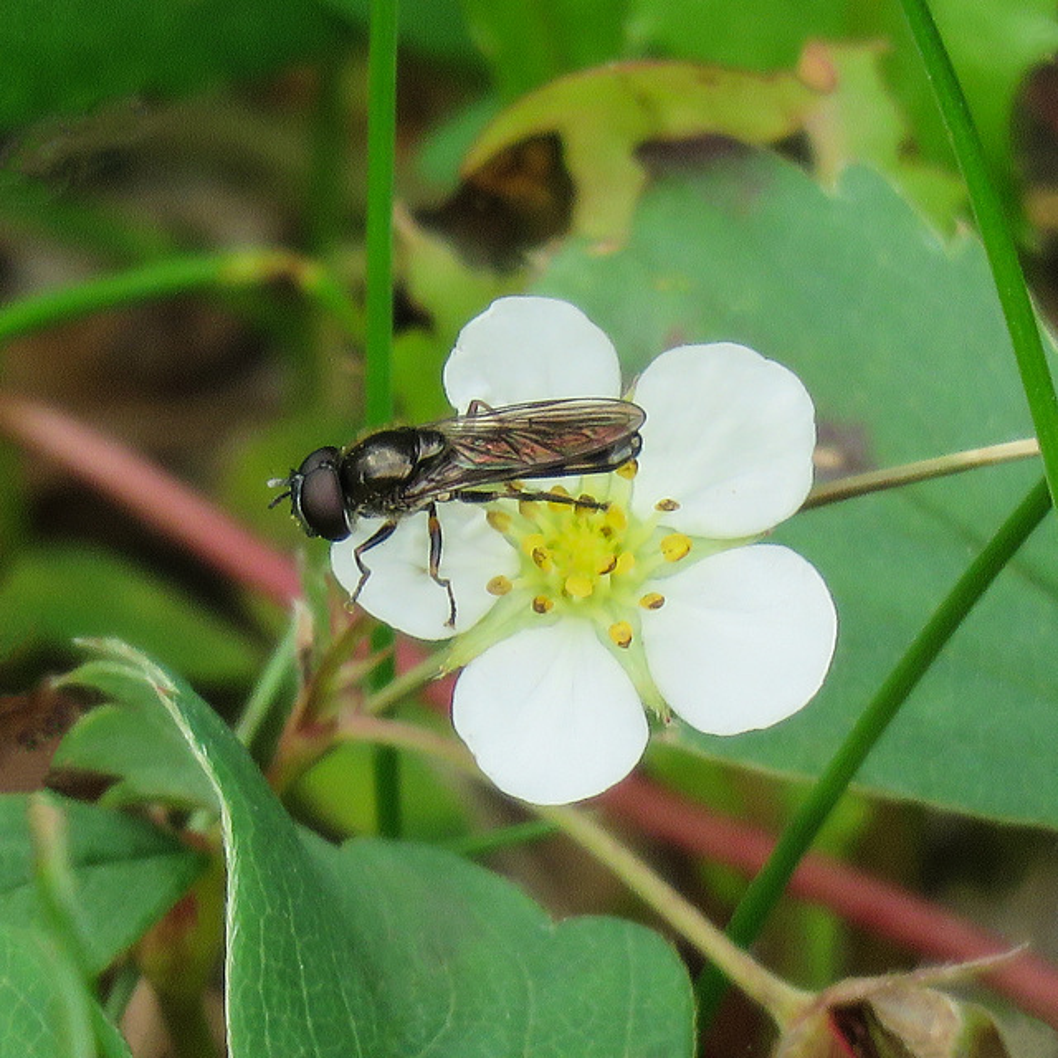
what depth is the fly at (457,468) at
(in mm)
53
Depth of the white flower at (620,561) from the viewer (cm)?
5.4
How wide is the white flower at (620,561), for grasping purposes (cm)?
1.1
